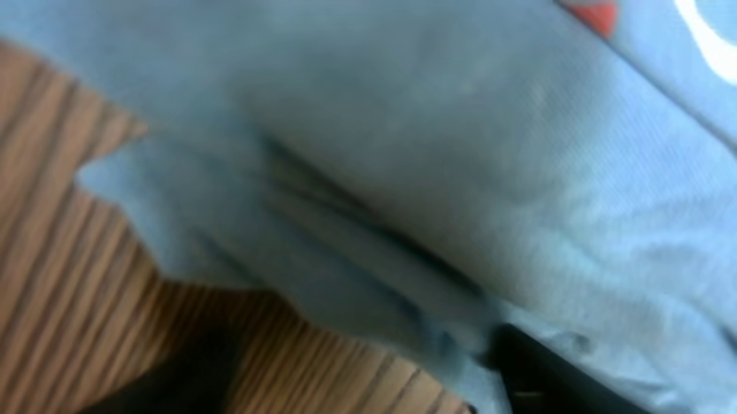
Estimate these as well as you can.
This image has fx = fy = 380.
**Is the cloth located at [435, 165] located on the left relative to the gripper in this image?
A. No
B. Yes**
A

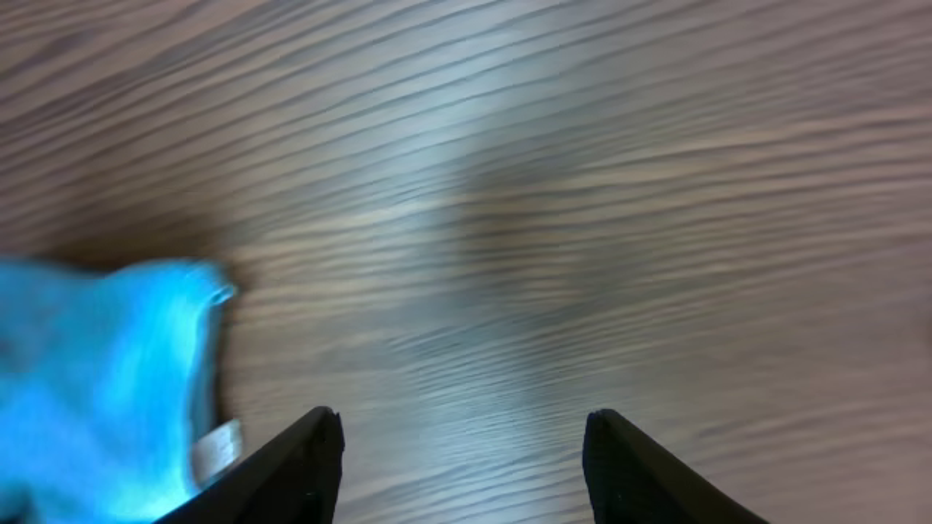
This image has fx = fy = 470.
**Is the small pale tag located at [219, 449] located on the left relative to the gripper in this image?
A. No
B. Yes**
B

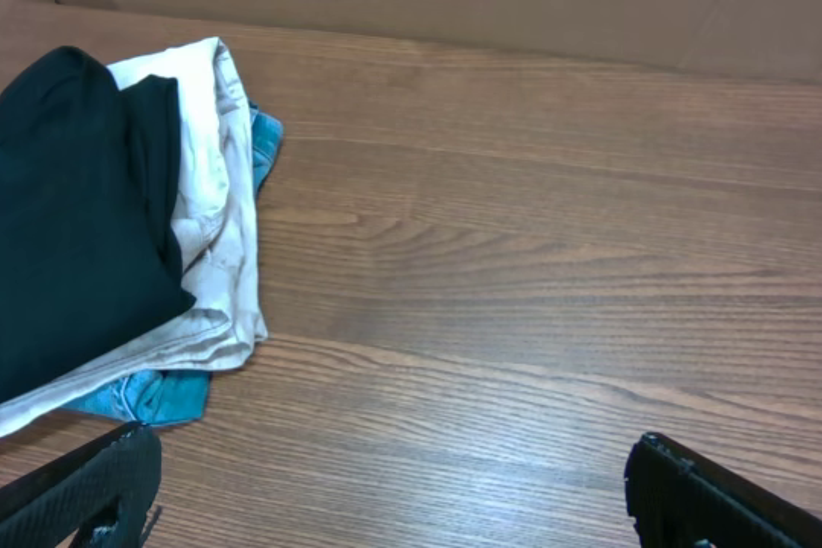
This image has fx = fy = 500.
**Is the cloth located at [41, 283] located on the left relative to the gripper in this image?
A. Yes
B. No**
A

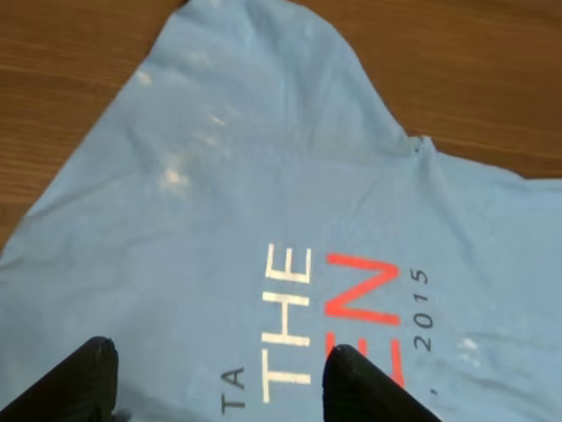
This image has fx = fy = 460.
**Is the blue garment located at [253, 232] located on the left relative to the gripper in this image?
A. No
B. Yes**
A

